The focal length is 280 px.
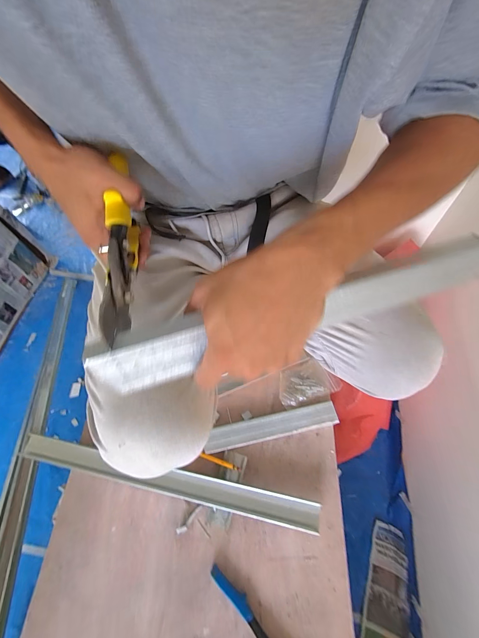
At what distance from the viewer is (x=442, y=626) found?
2.590ft

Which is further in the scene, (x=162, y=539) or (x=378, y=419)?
(x=378, y=419)

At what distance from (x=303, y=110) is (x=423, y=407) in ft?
3.897

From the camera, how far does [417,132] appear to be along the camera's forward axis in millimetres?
227

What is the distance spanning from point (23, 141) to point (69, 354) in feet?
5.088

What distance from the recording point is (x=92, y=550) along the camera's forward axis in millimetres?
558

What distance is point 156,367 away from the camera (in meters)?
0.217

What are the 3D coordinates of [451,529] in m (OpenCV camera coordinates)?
(0.639, 0.635, 0.830)

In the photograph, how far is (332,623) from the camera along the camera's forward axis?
48.1 centimetres

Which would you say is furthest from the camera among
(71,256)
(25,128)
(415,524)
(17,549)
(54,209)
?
(54,209)

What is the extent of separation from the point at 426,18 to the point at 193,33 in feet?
0.462

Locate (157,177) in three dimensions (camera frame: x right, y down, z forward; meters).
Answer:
(-0.096, -0.166, 0.323)

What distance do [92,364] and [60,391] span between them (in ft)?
5.052

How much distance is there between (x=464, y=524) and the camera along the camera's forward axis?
2.585 ft

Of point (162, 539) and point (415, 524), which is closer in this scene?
point (162, 539)

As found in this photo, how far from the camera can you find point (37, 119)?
0.861 ft

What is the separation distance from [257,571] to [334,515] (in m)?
0.181

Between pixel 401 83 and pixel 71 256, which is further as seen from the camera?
pixel 71 256

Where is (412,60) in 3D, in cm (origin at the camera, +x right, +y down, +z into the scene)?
(11.8, -17.6, 18.7)

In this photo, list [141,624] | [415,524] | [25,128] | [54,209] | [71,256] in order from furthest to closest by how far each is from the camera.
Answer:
[54,209]
[71,256]
[415,524]
[141,624]
[25,128]

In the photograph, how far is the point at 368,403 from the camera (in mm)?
1104

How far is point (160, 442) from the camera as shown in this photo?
0.258 m

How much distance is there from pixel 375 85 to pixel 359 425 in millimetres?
1145
